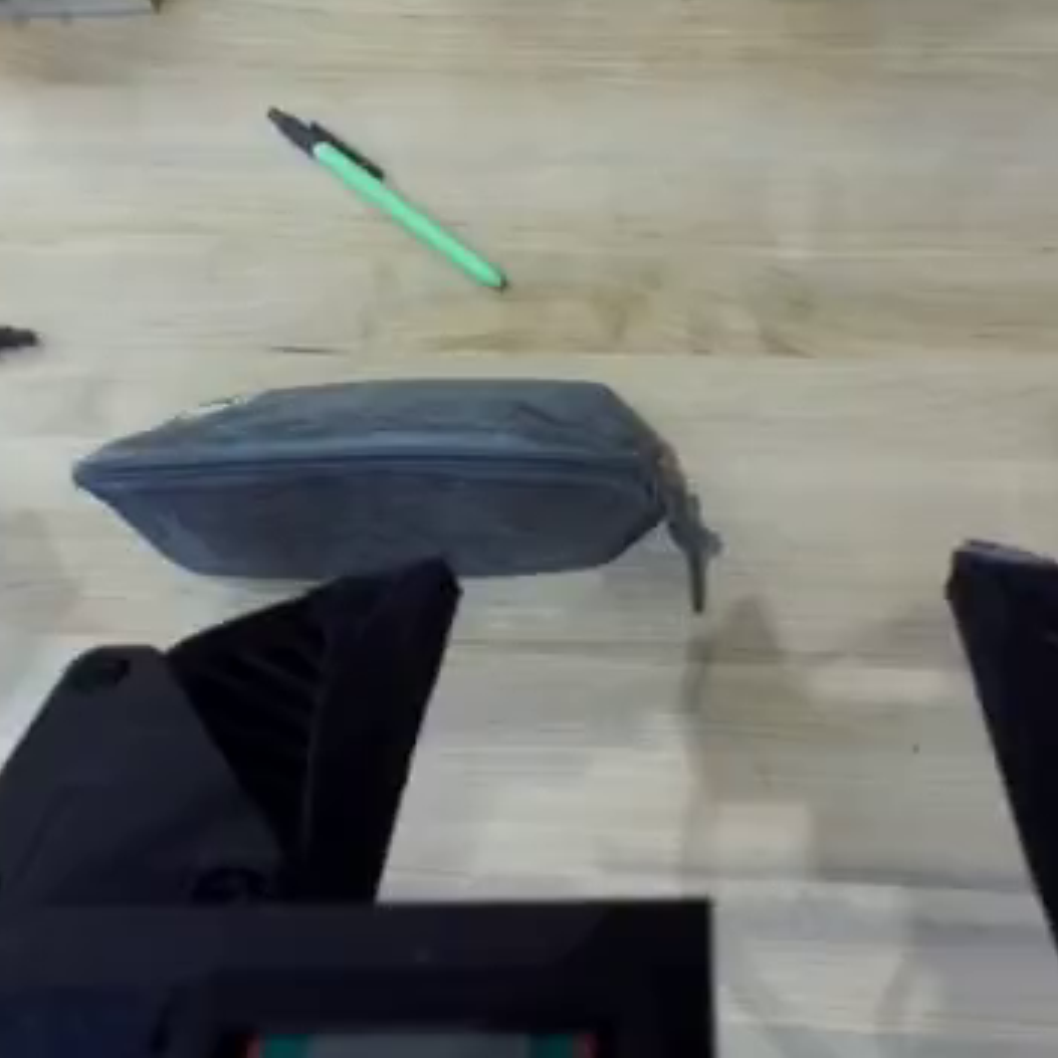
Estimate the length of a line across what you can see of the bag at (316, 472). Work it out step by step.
Real size ≈ 23.7 cm
Edge pixels: (89, 456), (694, 500)
Apparent size = √((694 - 89)² + (500 - 456)²) = 607 px
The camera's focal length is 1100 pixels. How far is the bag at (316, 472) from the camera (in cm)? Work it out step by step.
Depth = focal length × real size / apparent size = 1100 × 23.7 / 607 = 42.9 cm
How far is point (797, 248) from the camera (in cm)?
50.2
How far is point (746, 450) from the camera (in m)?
0.489
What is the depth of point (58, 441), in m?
0.519
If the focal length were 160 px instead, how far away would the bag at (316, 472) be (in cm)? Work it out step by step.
Depth = focal length × real size / apparent size = 160 × 23.7 / 607 = 6.2 cm
